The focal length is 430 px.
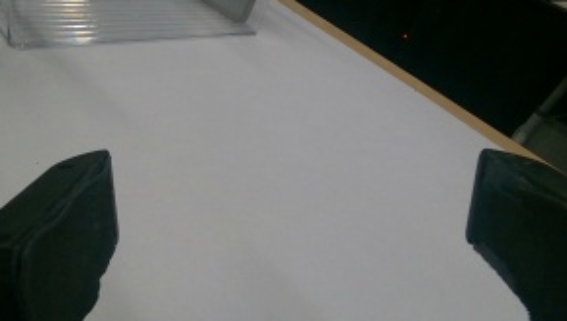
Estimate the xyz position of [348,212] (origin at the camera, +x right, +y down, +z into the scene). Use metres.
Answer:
(0.042, 0.033, 0.280)

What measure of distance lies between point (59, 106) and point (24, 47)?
0.07 m

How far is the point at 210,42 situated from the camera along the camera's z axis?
1.333ft

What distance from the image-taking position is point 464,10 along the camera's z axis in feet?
5.17

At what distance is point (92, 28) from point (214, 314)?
0.875ft

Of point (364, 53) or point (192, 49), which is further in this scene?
point (364, 53)

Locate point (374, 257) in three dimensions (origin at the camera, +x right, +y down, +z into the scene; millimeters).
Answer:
(53, 57, 256)

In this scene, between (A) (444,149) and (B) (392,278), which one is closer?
(B) (392,278)

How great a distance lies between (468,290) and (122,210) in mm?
206

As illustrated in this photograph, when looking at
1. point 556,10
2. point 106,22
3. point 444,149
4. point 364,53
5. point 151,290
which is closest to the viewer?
point 151,290

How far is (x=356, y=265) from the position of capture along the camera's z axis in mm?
245

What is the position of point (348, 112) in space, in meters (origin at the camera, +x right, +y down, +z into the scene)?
(0.059, -0.044, 0.392)

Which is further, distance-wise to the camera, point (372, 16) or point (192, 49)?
point (372, 16)

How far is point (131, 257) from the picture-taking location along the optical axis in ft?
0.64

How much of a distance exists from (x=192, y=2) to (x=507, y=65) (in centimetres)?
154.3

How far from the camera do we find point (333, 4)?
5.146 feet

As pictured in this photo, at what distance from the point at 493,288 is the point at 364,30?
143.8 cm

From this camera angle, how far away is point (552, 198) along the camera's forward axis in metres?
0.08

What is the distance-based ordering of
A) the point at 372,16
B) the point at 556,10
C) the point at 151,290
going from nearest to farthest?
the point at 151,290
the point at 556,10
the point at 372,16

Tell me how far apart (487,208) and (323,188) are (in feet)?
0.64

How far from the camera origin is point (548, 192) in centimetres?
7.9

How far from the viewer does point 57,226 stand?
0.214 feet

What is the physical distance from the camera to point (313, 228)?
0.839 feet
